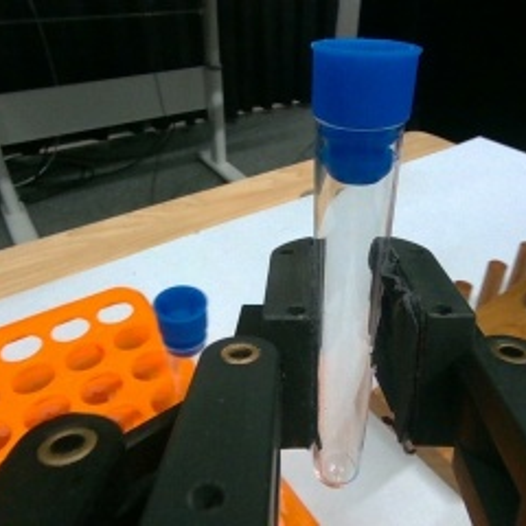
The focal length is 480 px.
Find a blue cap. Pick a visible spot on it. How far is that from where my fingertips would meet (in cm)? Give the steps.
Where the fingertips would meet: at (346, 291), depth ≈ 11.2 cm
Blue cap: at (178, 301), depth ≈ 14.8 cm
Ahead = object depth − fingertip depth = 14.8 − 11.2 = 3.6 cm
Right of the fingertips ≈ -4.9 cm
Down from the fingertips ≈ 0.5 cm
Distance = √(ahead² + right² + down²) = √(3.6² + (-4.9)² + 0.5²) = 6.1 cm
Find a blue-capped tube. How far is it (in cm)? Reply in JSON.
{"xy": [364, 69], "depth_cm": 5.5}
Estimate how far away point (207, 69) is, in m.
1.665
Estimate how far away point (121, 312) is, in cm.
31.3
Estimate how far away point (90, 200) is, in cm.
166.6
